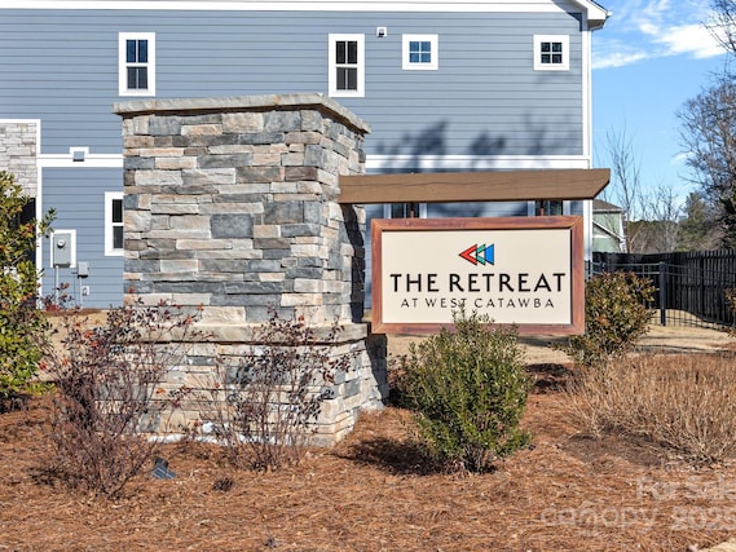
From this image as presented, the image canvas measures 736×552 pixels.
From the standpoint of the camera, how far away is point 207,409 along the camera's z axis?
7448 millimetres

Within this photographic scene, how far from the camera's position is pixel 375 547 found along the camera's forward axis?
4837mm

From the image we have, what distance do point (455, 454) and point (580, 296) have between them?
7.82 ft

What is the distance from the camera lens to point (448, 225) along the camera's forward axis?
26.2 ft

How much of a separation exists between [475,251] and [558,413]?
168cm

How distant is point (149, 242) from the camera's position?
25.5 ft

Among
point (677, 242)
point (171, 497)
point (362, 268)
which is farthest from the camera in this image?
point (677, 242)

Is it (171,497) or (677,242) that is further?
(677,242)

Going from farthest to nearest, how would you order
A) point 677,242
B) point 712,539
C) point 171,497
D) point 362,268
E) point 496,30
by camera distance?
1. point 677,242
2. point 496,30
3. point 362,268
4. point 171,497
5. point 712,539

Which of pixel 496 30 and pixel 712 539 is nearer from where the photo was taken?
pixel 712 539

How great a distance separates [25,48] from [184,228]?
1366cm

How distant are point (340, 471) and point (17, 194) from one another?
174 inches

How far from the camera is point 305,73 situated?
19.6m

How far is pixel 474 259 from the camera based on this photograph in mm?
7955

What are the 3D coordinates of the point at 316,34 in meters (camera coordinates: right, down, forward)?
(-1.11, -5.20, 19.63)

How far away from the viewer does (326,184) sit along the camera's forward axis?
7726mm

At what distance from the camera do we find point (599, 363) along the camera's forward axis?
904 centimetres

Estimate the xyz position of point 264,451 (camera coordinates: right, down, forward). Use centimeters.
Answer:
(-74, 125, 650)

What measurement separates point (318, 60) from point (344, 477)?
14671 millimetres

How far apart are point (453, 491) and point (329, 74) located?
49.4 ft

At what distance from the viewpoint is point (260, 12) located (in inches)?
767

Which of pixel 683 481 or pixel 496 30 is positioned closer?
pixel 683 481

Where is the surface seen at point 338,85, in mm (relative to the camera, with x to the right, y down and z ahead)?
(-642, -4098, 19696)
